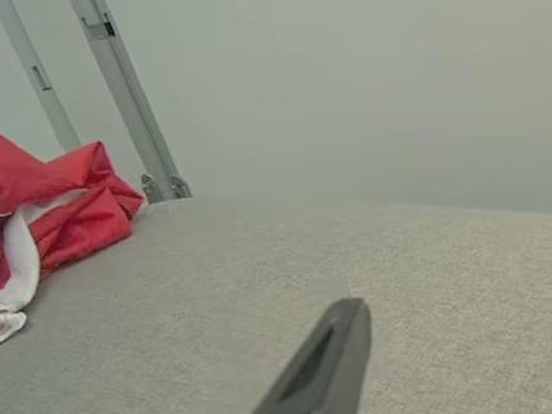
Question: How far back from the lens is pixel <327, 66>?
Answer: 33.5 inches

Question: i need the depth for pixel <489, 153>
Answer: 28.9 inches

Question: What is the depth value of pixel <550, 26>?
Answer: 24.4 inches

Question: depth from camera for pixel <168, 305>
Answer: 16.8 inches

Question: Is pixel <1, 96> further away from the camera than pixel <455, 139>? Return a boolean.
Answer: true

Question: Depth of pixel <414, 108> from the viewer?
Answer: 30.9 inches

